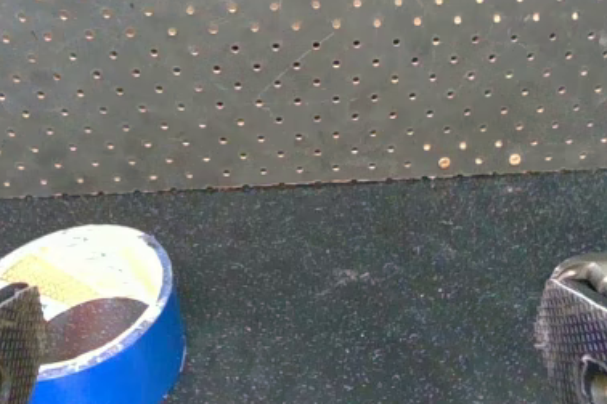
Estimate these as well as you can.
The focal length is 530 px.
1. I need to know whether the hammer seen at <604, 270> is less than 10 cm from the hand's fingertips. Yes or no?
no
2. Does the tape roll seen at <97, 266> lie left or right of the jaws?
The answer is left.
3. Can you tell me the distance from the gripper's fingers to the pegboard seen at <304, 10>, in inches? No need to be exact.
9 in.
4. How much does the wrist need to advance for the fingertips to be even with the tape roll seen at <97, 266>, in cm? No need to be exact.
Approx. 14 cm.
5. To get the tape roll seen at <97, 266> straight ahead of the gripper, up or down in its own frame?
It's down in the gripper's frame.
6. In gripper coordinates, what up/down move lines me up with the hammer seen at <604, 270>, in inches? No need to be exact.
It's 5 in down.
